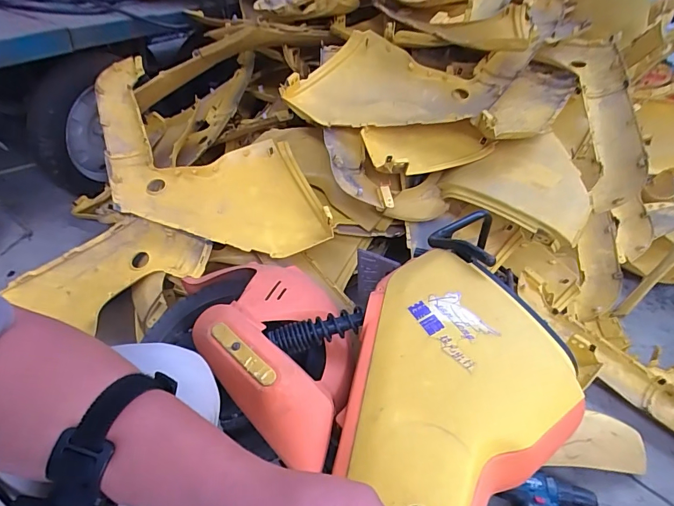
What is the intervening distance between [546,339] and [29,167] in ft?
4.994

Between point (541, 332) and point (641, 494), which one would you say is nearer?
point (541, 332)

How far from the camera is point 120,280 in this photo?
91.7 centimetres

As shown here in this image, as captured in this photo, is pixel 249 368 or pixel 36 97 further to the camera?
pixel 36 97

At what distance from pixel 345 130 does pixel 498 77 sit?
1.581ft

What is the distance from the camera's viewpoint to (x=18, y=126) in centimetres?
118.3

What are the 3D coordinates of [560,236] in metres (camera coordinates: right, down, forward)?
(0.487, -0.037, 0.907)

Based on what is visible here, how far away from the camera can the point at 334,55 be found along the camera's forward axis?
1.155 metres

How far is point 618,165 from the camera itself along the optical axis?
102.5cm

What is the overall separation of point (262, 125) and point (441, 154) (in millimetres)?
525

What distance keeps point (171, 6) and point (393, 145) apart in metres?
0.704

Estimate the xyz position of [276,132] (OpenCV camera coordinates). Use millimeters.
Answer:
(-162, -320, 1106)

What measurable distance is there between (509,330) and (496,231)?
1.766 feet

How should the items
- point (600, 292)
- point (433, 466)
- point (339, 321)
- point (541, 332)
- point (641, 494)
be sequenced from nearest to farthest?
point (433, 466)
point (541, 332)
point (339, 321)
point (641, 494)
point (600, 292)

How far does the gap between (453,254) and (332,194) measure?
43.8 centimetres

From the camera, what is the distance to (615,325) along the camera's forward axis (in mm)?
1121

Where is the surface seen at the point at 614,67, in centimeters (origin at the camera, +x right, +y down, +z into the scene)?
(78.5, -52.4, 117.5)

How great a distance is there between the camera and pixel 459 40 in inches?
43.15

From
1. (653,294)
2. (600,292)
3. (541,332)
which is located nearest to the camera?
(541,332)

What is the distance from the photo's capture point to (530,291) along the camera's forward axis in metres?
1.110

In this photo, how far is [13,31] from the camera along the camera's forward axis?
94.1 centimetres

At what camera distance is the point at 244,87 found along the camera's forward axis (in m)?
1.336

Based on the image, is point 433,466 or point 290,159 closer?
point 433,466
